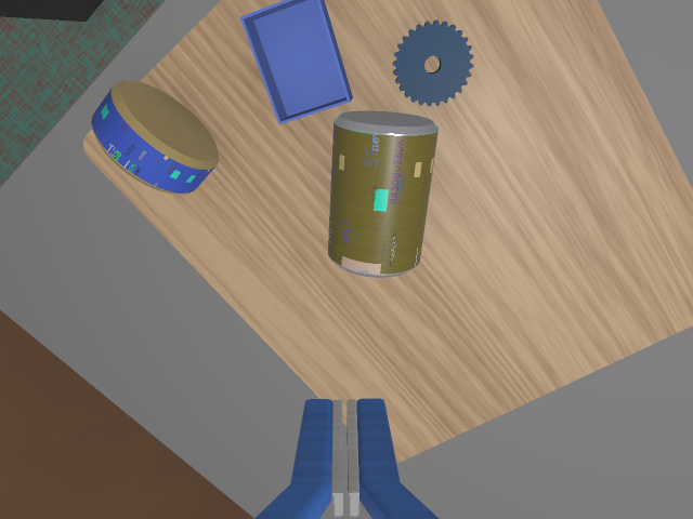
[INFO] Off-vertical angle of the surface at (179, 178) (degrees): 40
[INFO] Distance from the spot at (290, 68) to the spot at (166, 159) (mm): 118
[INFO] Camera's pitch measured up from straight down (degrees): 26
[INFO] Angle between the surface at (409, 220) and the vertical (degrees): 51
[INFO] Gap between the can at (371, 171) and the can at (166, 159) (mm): 87
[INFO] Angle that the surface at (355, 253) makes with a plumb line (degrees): 69
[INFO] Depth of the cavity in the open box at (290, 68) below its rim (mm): 26
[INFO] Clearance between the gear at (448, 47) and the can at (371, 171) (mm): 7
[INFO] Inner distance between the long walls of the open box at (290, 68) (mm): 52
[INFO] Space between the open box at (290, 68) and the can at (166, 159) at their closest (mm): 53
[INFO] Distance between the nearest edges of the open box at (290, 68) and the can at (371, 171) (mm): 6
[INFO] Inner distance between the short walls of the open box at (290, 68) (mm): 71
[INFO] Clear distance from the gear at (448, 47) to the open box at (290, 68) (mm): 34
